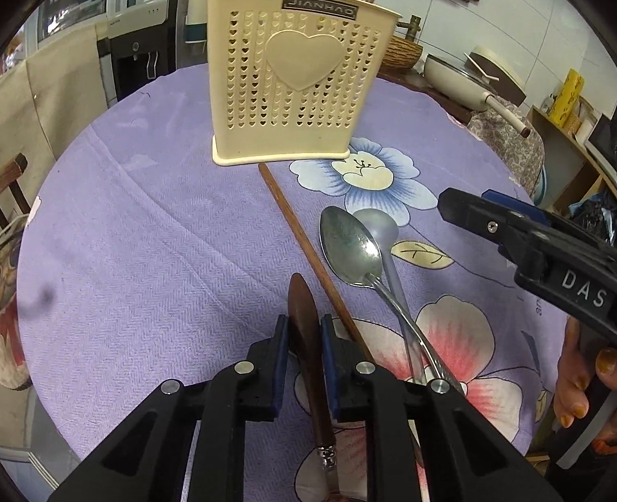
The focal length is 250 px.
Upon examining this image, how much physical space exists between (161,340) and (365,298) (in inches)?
4.85

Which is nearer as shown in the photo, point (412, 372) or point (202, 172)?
point (412, 372)

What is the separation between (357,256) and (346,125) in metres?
0.13

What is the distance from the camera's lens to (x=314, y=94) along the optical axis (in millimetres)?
168

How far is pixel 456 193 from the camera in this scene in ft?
0.36

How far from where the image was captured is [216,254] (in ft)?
0.48

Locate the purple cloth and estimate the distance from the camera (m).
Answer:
[147, 250], 0.138 m

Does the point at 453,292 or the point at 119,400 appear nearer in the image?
the point at 119,400

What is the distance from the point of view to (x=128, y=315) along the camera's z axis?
0.11m

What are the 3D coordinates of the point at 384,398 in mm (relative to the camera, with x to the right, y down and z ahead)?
(23, 44, 62)

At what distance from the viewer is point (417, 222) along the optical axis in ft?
0.64

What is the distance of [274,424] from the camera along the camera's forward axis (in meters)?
0.10

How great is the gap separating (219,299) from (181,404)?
0.07 meters

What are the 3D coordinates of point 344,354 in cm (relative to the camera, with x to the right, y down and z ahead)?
(1.4, 4.0, 8.8)

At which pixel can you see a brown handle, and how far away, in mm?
[306, 333], 116 mm

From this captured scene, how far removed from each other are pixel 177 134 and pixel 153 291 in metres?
0.18

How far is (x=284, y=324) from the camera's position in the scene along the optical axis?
0.11m

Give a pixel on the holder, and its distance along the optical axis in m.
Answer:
(294, 78), 0.148 m

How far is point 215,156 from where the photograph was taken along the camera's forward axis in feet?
0.65

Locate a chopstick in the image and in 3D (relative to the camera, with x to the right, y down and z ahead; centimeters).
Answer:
(298, 226), at (-0.6, -1.7, 16.6)

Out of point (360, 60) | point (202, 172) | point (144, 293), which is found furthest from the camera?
point (202, 172)
